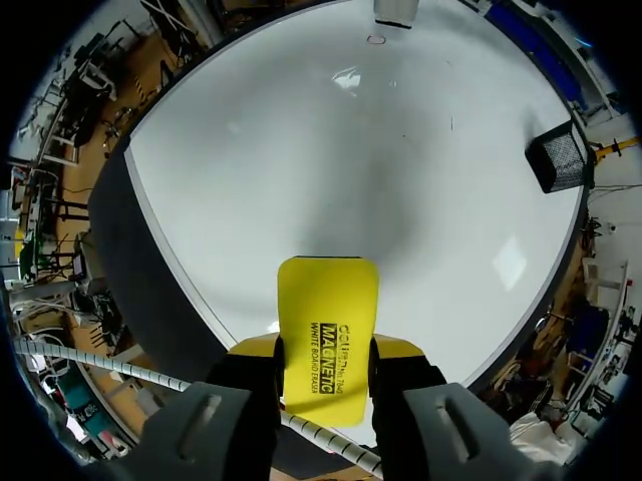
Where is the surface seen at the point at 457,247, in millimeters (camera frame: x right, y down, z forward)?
(131, 2, 182)

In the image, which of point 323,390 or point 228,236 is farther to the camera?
point 228,236

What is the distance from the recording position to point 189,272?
190mm

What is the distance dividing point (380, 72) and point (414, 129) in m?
0.088

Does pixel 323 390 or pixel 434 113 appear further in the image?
pixel 434 113

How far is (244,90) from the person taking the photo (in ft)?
0.611

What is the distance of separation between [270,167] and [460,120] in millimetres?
224

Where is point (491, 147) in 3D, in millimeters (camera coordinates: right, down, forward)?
(200, -119, 178)

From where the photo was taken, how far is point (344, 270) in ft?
0.314

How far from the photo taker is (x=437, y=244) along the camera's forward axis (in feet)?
0.598

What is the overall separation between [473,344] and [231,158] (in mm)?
337

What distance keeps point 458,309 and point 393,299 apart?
7.8 centimetres

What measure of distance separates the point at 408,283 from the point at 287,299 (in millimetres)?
128

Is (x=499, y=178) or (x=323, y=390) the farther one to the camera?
(x=499, y=178)

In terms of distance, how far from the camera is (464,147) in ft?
0.589

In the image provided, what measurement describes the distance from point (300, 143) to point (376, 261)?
131mm

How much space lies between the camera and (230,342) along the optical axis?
0.189 metres

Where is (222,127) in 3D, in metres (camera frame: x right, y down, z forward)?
(-0.115, -0.130, 0.187)

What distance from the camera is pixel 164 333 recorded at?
191mm

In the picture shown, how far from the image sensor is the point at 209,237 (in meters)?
0.188

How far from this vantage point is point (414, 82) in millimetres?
180
